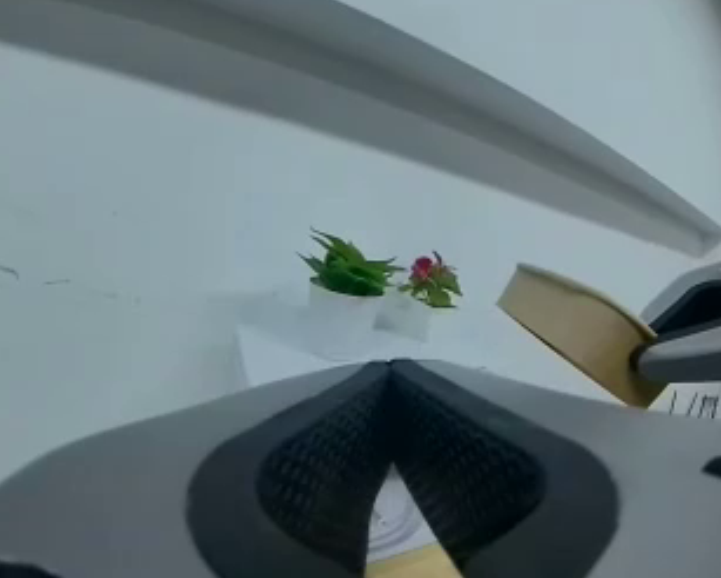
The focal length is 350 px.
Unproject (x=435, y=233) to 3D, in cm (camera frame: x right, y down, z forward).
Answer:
(16.0, -11.4, 73.7)

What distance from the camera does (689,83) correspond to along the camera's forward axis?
0.90 metres

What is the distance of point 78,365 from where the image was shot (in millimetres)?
530

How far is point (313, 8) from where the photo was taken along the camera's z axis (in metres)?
0.42

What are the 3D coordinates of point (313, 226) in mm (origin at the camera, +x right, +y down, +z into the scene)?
(-85, -110, 630)

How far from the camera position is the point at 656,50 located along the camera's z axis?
757 millimetres

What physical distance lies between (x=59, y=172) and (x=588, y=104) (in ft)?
3.45

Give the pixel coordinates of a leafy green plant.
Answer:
(344, 269)

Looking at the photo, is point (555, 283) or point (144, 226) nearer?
point (555, 283)

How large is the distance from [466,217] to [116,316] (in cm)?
70.4

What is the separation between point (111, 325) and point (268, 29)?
569 millimetres

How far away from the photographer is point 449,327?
652mm

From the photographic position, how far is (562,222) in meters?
0.90

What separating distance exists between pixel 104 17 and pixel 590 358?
76.1cm

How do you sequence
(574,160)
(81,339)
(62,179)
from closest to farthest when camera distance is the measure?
(62,179)
(81,339)
(574,160)

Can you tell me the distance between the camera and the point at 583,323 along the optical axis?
8.11 inches

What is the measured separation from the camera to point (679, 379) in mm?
175

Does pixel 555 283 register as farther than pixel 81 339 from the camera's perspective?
No
